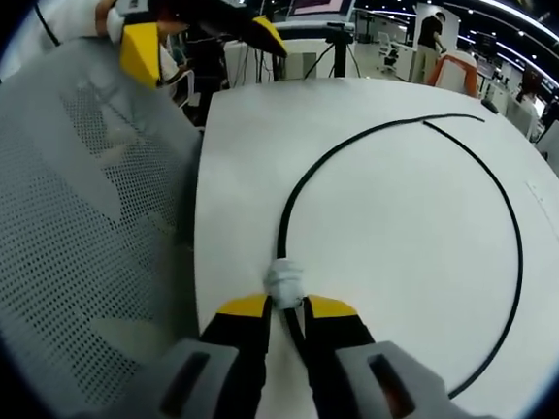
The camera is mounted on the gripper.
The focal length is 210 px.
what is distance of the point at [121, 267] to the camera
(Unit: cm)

11.6cm

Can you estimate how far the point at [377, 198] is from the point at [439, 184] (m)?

0.093m

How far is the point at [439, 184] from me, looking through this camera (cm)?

18.1cm

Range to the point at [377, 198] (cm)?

17.6cm

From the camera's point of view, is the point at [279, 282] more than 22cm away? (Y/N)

N

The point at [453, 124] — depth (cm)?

28.0cm

